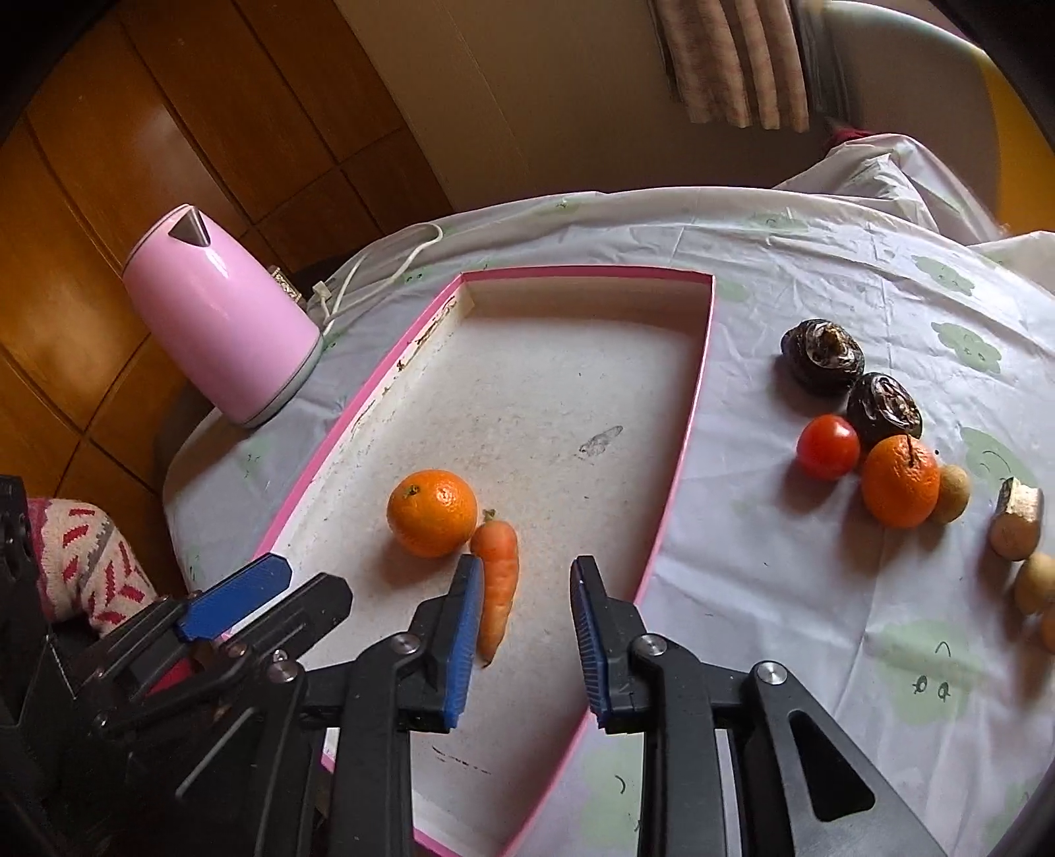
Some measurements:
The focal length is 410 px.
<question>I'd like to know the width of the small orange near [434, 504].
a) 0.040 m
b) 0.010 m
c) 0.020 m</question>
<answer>a</answer>
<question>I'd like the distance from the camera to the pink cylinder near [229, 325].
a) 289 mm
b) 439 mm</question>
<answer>a</answer>
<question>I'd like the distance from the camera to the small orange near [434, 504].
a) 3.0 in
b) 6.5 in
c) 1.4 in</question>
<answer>b</answer>
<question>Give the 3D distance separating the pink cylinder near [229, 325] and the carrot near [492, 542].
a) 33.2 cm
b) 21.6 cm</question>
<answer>a</answer>
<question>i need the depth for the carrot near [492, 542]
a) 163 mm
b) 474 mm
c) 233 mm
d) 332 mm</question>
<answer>a</answer>
